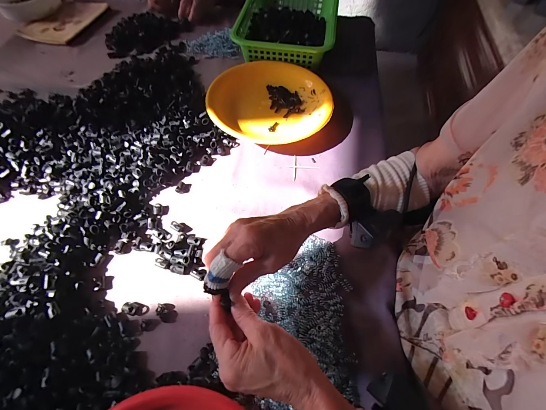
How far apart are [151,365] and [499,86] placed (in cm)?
46.5

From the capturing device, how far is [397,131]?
1.284 m

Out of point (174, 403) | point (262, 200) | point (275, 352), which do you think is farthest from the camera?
point (262, 200)

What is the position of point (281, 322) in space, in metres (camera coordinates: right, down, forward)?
(0.011, 0.154, 0.329)

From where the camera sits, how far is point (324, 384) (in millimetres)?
210

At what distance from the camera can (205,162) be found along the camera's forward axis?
1.530ft

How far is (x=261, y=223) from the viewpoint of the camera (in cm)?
25.2

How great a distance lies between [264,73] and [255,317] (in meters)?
0.506

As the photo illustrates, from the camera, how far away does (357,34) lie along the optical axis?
2.599 feet

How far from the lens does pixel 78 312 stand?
0.321m

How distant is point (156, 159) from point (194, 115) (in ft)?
0.379

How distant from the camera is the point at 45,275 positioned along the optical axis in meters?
0.322

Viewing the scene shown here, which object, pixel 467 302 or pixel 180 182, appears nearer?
pixel 467 302

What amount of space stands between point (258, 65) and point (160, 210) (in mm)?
381

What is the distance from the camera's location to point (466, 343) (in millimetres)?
215

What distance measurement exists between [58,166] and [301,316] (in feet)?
1.571

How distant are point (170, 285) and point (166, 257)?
0.041 metres

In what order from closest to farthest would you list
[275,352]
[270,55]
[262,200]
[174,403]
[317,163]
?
[275,352], [174,403], [262,200], [317,163], [270,55]

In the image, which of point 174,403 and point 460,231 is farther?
point 174,403

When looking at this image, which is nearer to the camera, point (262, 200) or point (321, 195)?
point (321, 195)

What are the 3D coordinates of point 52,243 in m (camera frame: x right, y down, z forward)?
(-0.308, 0.053, 0.351)

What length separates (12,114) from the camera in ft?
1.507

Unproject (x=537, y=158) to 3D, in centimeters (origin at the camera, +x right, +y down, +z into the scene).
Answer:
(18.9, -3.3, 18.1)
